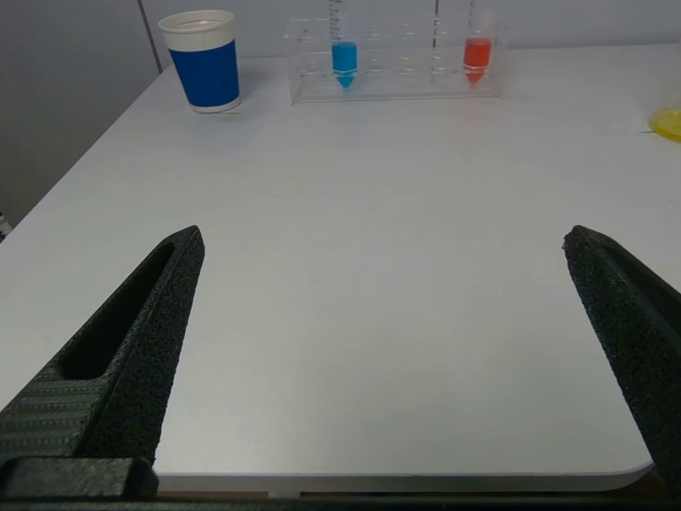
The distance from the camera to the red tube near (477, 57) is 19.9 inches.
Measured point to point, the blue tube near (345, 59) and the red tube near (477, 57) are 5.8 inches apart.
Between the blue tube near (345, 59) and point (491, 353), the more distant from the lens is the blue tube near (345, 59).
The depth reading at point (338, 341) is 10.5 inches.
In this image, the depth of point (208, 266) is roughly 12.7 inches.
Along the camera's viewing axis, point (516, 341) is 10.1 inches out.
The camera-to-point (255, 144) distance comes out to 18.2 inches.
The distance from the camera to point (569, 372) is 9.5 inches.
